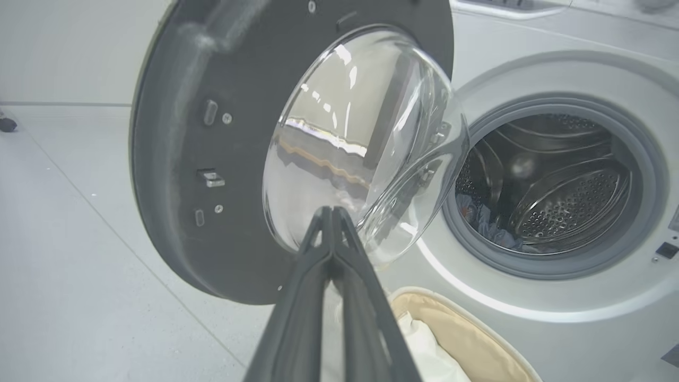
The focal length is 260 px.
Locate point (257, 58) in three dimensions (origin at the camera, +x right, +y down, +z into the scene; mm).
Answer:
(-55, -87, 176)

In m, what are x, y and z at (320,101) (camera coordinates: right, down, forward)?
(-0.015, -0.070, 0.218)

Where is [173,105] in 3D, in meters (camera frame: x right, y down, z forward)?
(-0.100, -0.049, 0.157)

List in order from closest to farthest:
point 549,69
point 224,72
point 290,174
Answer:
point 224,72, point 290,174, point 549,69

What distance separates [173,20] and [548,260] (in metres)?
0.664

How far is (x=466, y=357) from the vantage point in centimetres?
54.5

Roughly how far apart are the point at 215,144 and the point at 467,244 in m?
0.549

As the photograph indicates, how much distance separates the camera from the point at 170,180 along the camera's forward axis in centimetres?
17.1

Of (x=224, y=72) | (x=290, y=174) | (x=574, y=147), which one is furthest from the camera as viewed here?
(x=574, y=147)

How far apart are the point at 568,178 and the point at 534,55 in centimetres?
47.7

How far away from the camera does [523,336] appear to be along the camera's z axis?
0.517 meters

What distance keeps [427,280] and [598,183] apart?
54.9 centimetres

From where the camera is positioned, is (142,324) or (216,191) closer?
(216,191)

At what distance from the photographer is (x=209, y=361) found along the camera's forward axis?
52.2 cm

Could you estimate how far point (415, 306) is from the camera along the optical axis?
0.595 metres

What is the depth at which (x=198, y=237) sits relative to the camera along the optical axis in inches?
8.01

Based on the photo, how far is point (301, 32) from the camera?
0.191 m

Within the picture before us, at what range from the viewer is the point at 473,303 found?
557 mm

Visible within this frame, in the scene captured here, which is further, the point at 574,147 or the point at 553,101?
the point at 574,147

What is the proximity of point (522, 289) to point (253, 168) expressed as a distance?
1.925ft

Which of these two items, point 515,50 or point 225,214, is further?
point 515,50

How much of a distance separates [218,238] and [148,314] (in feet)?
1.800

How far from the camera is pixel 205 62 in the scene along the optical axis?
0.156m
